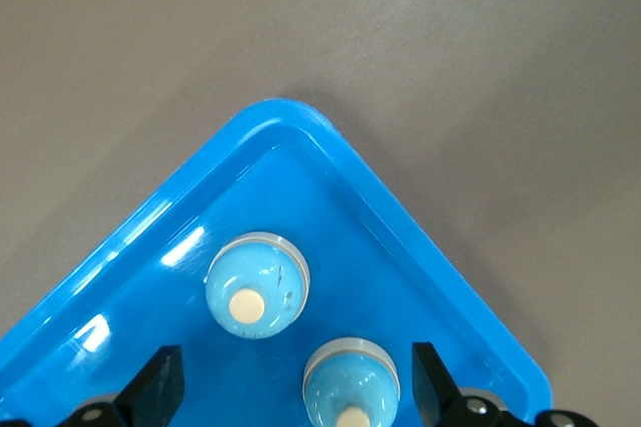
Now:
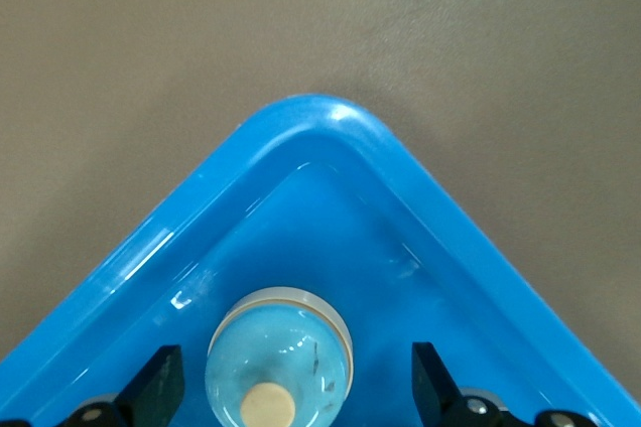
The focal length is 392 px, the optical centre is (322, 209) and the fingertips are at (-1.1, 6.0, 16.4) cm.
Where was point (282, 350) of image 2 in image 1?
[258, 271]
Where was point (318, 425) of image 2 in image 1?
[281, 323]
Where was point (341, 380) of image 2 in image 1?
[297, 291]
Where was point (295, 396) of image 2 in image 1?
[265, 298]
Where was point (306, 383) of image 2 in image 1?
[273, 291]
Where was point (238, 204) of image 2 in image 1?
[229, 173]
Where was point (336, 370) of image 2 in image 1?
[294, 285]
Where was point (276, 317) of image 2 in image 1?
[256, 250]
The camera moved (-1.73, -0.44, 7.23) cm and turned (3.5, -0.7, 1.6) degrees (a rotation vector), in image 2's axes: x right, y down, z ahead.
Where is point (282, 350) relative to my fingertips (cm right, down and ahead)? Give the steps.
Same point in image 1: (258, 271)
Lens distortion: small
Without the rotation = (258, 271) rotated by (-3.5, 0.7, -1.6) degrees = (264, 297)
Shift in y = 297 - 350 = -53 px
Pixels from centre = 297 - 209 = 88 px
Depth = (focal length * move down - pixels from centre * move ahead) / shift = (392 * (-0.44) - 88 * 7.23) / (-53) = (-172.48 - 636.24) / (-53) = -808.72 / (-53) = 15.3 cm
Right of the camera = (x - centre x) * depth / focal length = (282 - 322) * 15.3 / 392 = -1.6 cm
Down from the camera = (y - centre y) * depth / focal length = (350 - 209) * 15.3 / 392 = 5.5 cm
From the fingertips = (right, down, depth) - fingertips = (-1.6, 5.5, 15.3) - (-1.1, 6.0, 16.4) = (-0.5, -0.5, -1.1) cm
Between the fingers? yes
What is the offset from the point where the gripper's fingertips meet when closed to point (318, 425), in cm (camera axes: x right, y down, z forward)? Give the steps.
Same point in image 1: (281, 323)
Lens distortion: small
Without the rotation = (281, 323) rotated by (-3.5, 0.7, -1.6) degrees = (289, 350)
Shift in y = 350 - 425 = -75 px
Pixels from centre = 350 - 209 = 141 px
Depth = (focal length * move down - pixels from centre * move ahead) / shift = (392 * (-0.44) - 141 * 7.23) / (-75) = (-172.48 - 1019.43) / (-75) = -1191.91 / (-75) = 15.9 cm
Right of the camera = (x - centre x) * depth / focal length = (318 - 322) * 15.9 / 392 = -0.2 cm
Down from the camera = (y - centre y) * depth / focal length = (425 - 209) * 15.9 / 392 = 8.8 cm
From the fingertips = (right, down, depth) - fingertips = (-0.2, 8.8, 15.9) - (-1.1, 6.0, 16.4) = (0.9, 2.8, -0.5) cm
Between the fingers? no
